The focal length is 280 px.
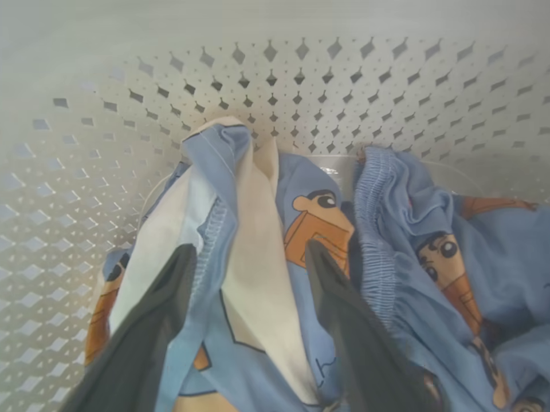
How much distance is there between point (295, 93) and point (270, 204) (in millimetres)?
49

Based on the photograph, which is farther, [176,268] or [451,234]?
[451,234]

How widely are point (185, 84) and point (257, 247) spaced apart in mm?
71

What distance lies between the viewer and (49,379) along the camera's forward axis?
105 mm

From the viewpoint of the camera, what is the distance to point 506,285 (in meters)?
0.117

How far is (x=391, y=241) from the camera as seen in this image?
5.33 inches

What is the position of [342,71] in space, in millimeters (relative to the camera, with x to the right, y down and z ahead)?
(27, -54, 112)

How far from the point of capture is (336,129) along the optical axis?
5.77 inches

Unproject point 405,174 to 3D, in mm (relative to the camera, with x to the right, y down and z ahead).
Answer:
(66, -16, 147)

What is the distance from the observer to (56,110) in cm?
9.7

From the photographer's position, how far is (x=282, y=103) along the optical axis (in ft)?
0.411

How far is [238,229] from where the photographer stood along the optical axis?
11.3cm

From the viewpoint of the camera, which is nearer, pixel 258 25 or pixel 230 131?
pixel 258 25

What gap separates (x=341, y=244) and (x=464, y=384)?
0.218 feet

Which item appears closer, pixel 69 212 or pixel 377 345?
pixel 377 345

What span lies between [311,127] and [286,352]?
0.344ft

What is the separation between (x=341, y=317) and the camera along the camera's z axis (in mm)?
77

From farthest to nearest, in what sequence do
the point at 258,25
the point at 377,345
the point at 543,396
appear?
the point at 543,396 > the point at 258,25 > the point at 377,345

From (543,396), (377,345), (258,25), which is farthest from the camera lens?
(543,396)

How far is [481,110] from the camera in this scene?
0.426 ft

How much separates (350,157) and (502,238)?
0.080 m

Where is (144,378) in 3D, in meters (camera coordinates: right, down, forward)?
(-0.029, 0.038, 0.061)

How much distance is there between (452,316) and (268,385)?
8.0 cm
